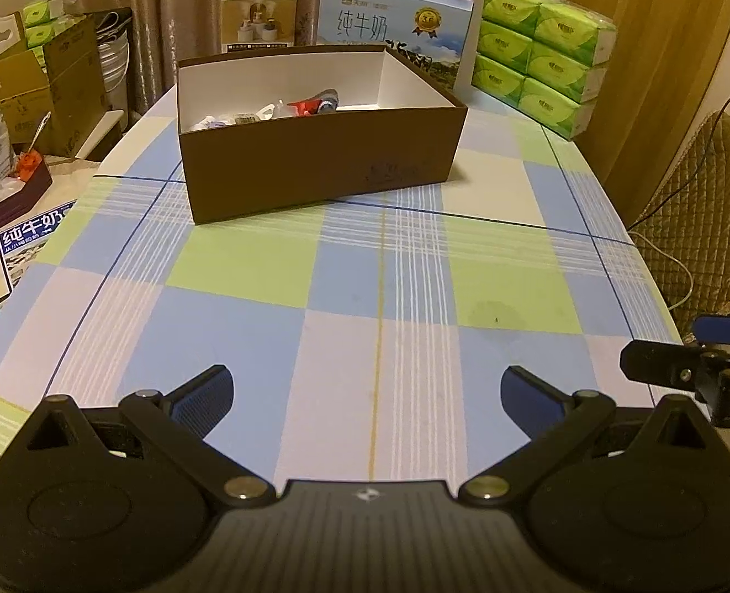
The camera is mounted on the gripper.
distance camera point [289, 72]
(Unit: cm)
56.1 cm
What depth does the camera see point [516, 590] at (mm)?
40 mm
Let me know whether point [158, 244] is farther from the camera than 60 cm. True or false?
false
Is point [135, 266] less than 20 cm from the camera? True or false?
false
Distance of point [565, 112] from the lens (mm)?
659 mm
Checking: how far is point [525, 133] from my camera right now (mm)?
686 mm
